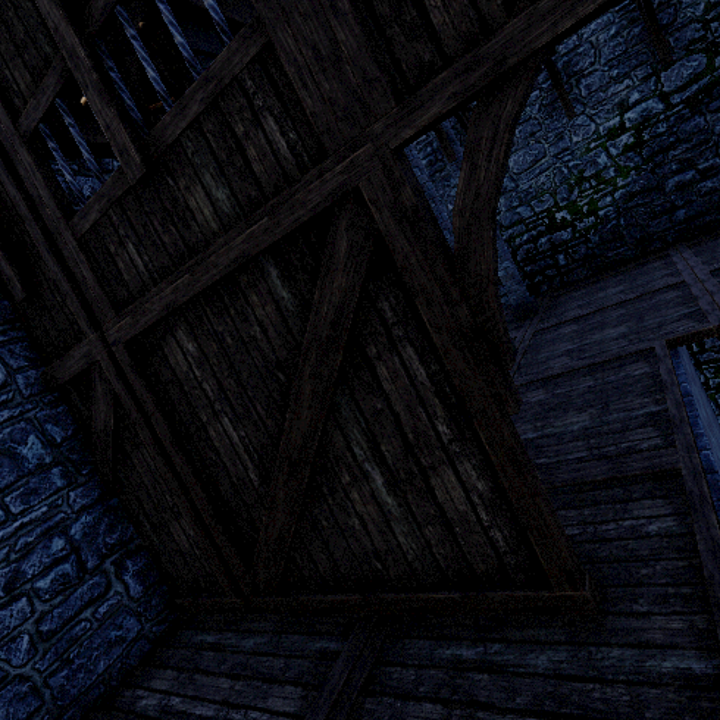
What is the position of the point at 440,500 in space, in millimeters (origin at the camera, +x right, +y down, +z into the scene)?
(517, 927, 3208)

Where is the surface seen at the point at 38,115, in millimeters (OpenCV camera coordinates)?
(-2606, -1982, 3562)

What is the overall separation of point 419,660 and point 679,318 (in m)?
6.23

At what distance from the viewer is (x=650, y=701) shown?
2.46 metres

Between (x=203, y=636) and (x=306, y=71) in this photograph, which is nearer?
(x=306, y=71)

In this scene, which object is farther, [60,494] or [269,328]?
[60,494]

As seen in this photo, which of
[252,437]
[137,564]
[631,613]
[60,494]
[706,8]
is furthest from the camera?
[706,8]

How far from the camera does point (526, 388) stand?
23.7ft

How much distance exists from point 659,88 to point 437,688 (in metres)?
13.2

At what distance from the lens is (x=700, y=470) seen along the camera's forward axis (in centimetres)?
381

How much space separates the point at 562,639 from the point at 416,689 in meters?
0.96

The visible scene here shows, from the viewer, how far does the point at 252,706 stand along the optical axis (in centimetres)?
358

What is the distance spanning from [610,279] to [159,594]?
1113 centimetres

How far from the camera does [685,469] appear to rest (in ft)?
12.8

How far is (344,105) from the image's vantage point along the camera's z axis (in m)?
2.48

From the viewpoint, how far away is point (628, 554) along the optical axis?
3.39m

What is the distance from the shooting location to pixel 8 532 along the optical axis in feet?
14.0

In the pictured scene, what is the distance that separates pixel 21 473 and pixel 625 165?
1371cm

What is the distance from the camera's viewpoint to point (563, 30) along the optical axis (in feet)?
6.52

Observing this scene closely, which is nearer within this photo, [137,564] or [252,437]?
[252,437]

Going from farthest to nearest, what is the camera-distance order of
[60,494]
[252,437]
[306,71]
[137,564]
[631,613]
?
[137,564], [60,494], [252,437], [631,613], [306,71]

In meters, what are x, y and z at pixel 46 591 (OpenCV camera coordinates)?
(-3.02, 2.21, 4.38)

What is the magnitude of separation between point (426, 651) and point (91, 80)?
4.59 meters
